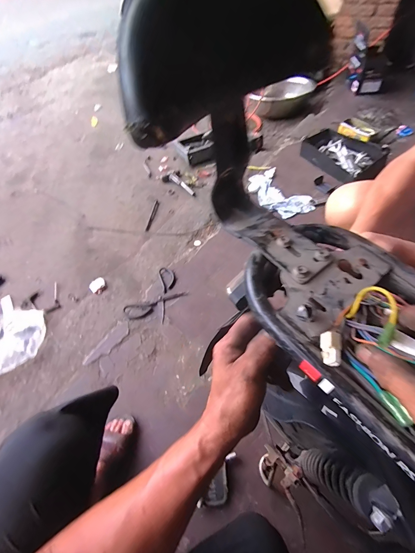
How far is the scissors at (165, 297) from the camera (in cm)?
94.6
